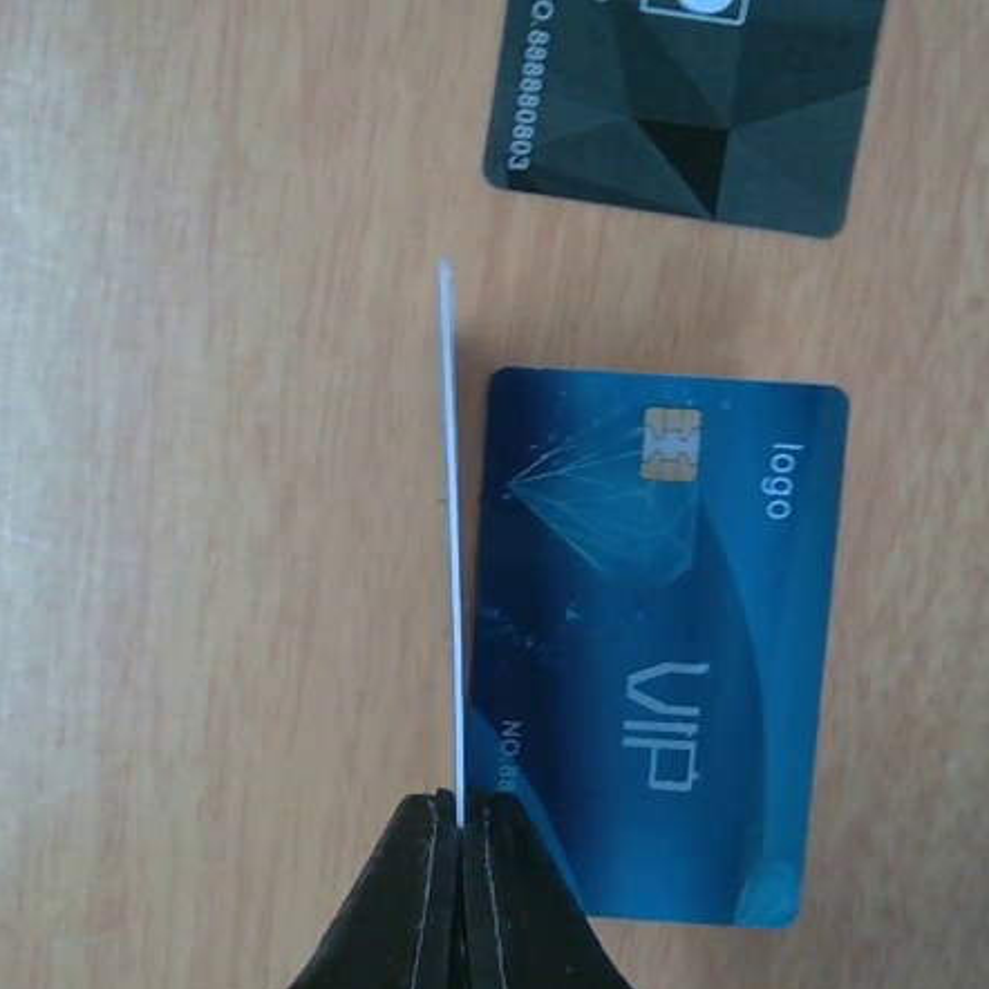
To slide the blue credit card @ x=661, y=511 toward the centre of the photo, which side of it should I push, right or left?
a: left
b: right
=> b
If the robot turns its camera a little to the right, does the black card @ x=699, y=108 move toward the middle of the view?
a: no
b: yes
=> b
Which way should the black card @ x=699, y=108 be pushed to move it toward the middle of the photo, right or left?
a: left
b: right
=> a
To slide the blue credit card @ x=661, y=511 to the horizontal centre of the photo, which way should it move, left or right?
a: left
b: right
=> a
